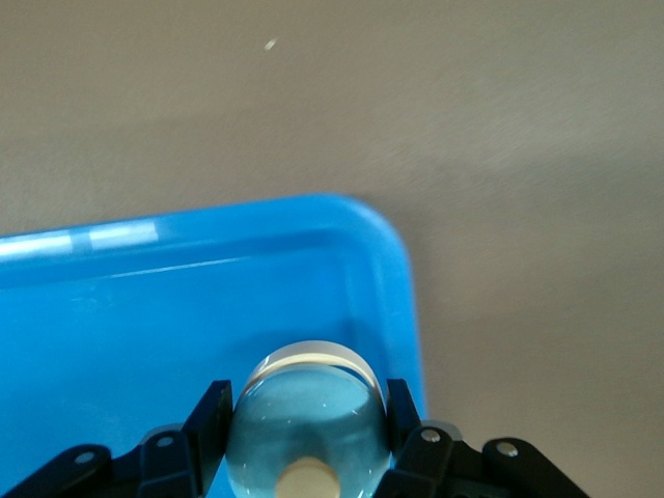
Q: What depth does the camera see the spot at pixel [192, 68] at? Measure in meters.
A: The distance from the camera to the spot at pixel [192, 68] is 0.181 meters.
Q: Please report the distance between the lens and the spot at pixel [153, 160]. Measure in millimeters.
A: The z-distance from the camera to the spot at pixel [153, 160] is 185 millimeters.
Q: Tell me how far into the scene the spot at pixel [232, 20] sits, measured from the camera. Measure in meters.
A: Relative to the camera, the spot at pixel [232, 20] sits at a depth of 0.180 meters.
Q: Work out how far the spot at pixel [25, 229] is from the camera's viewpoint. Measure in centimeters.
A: From the viewpoint of this photo, the spot at pixel [25, 229] is 18.8 centimeters away.
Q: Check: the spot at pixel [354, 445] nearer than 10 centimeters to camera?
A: No.
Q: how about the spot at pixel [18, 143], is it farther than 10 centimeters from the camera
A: Yes.
